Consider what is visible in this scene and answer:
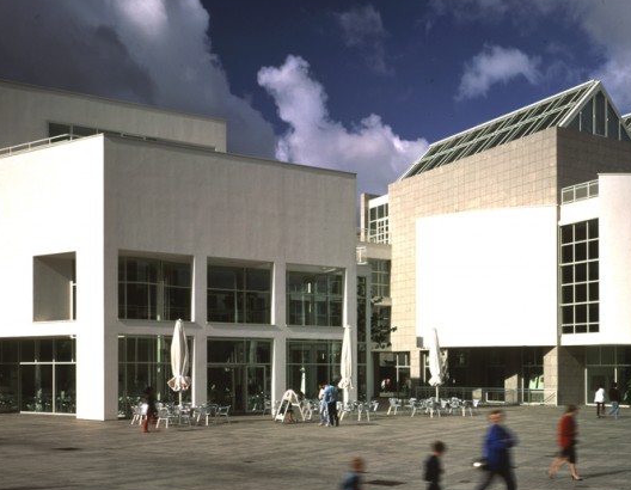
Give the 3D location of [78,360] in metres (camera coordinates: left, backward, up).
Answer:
(8.98, -38.76, -4.35)

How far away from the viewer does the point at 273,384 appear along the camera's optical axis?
4300 centimetres

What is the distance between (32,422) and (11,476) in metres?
17.2

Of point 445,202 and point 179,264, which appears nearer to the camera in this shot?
point 179,264

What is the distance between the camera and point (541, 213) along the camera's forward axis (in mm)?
49850

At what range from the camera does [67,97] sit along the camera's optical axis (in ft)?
154

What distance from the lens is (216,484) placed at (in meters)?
19.2

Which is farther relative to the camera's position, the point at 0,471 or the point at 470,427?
the point at 470,427

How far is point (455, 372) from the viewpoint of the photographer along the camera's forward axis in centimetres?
5570

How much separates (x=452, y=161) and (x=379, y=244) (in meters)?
8.03

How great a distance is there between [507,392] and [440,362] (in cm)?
971

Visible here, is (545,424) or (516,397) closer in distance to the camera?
(545,424)

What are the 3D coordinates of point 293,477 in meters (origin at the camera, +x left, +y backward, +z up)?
(0.42, -20.23, -4.65)

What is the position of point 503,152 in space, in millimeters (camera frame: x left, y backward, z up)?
(-10753, -55324, 5273)

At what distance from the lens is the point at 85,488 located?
18969 mm

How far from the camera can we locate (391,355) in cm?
6591

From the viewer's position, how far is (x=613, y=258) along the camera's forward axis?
4603 centimetres

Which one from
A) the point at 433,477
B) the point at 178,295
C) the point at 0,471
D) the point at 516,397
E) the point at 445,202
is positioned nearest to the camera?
the point at 433,477

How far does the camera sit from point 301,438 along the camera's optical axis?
1167 inches

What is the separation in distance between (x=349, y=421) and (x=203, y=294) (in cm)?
820

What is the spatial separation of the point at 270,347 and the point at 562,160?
19.1 metres

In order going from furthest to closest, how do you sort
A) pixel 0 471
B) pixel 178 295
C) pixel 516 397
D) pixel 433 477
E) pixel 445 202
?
1. pixel 445 202
2. pixel 516 397
3. pixel 178 295
4. pixel 0 471
5. pixel 433 477

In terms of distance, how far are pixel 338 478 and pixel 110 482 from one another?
4425 millimetres
